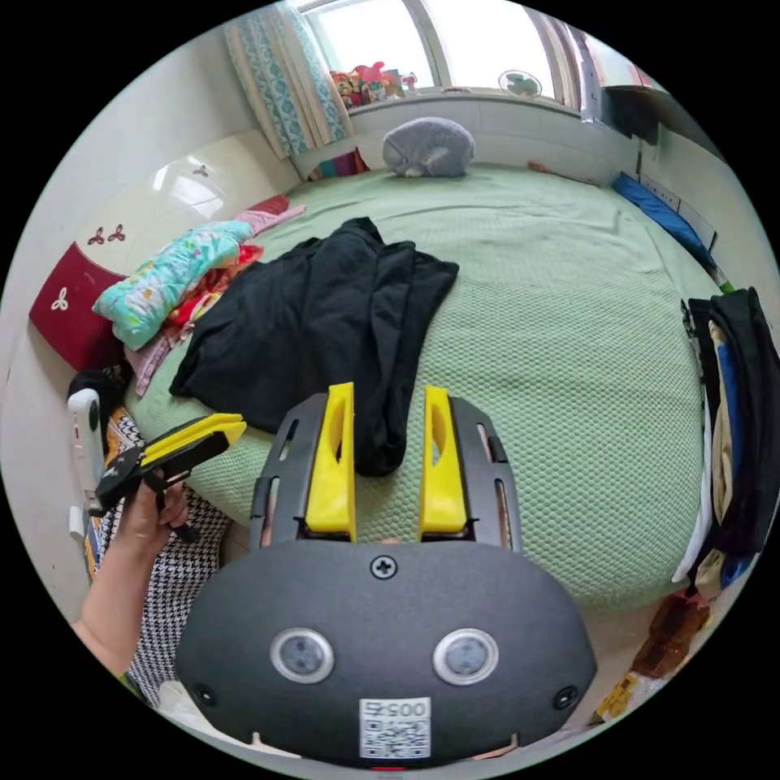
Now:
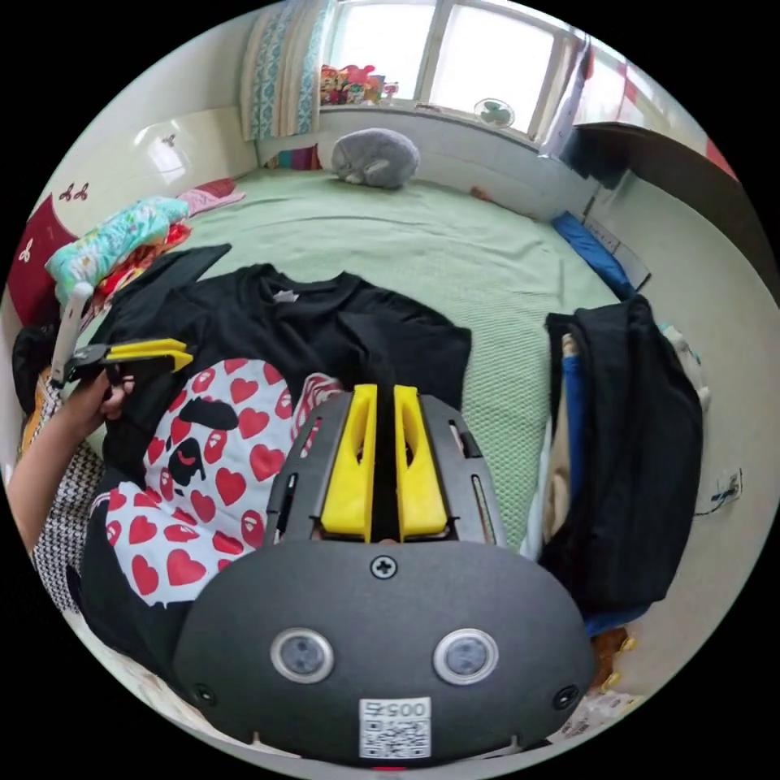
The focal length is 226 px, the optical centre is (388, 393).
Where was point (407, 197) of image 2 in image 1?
[479, 181]
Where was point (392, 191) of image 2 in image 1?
[459, 178]
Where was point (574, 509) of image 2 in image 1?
moved
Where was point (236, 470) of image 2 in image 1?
hidden
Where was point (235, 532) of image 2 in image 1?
hidden
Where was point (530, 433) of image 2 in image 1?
[695, 419]
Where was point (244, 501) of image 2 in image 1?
hidden
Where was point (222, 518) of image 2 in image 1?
hidden
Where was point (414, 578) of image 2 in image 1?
on the gripper
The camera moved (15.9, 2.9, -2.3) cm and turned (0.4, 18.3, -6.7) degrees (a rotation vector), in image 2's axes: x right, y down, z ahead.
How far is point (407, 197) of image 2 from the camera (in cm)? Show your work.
In image 1: (479, 181)
Lens distortion: too large to triangulate
Depth by eye ≈ 73.7 cm
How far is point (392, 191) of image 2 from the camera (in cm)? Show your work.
In image 1: (459, 178)
Lens distortion: too large to triangulate
Depth by eye ≈ 78.2 cm
